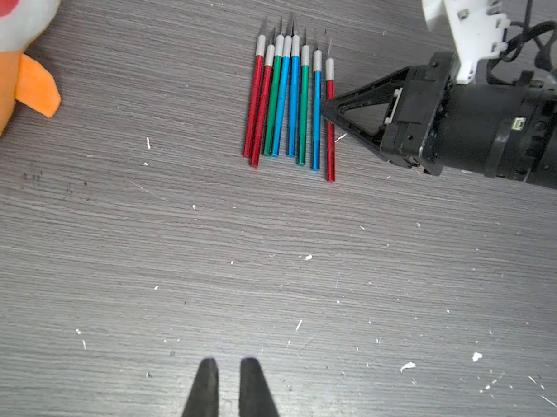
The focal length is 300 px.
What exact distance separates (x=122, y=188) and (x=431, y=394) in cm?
33.4

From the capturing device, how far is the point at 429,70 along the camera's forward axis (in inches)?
8.74

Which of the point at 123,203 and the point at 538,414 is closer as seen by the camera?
the point at 123,203

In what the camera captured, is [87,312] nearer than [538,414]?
Yes

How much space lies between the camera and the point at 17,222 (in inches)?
8.40

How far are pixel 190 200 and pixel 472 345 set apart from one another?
30.3 cm

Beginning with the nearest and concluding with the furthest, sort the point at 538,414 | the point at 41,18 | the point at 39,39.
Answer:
1. the point at 41,18
2. the point at 39,39
3. the point at 538,414

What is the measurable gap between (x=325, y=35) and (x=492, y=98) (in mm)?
171

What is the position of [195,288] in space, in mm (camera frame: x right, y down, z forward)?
(-72, 65, 254)

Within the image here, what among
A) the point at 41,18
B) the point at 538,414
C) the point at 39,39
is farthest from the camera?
the point at 538,414

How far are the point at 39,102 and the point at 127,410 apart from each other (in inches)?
9.67

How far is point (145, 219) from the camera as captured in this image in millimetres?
247

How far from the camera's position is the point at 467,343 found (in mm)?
333

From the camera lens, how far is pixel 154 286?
0.243m

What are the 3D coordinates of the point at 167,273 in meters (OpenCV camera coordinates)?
(-0.096, 0.052, 0.248)

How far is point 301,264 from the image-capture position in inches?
11.34

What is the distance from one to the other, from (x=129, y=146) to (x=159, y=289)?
120mm

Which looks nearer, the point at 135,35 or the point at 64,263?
the point at 64,263

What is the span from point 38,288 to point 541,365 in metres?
0.479

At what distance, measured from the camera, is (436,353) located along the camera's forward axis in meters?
0.321

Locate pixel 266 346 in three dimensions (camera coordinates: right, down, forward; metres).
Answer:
(-0.013, 0.113, 0.269)

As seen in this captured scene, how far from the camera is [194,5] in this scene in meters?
0.285

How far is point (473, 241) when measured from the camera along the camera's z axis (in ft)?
1.148
